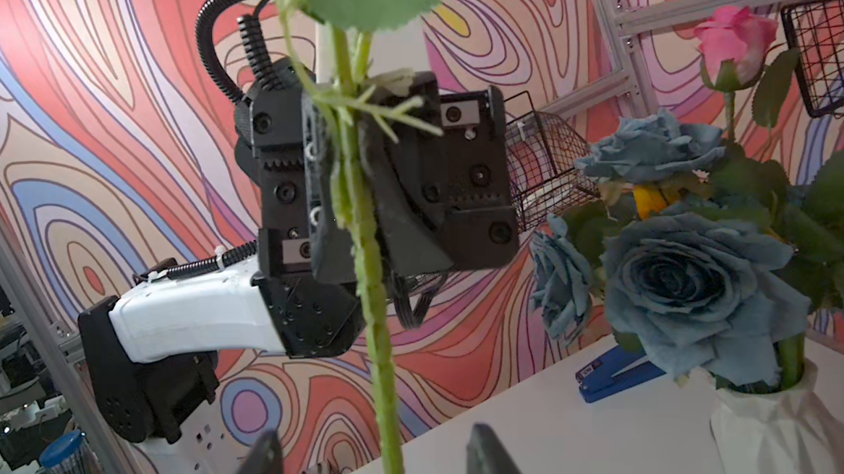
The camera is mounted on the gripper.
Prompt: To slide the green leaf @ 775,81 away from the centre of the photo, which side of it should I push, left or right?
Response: left

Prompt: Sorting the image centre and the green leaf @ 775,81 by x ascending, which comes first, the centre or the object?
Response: the centre

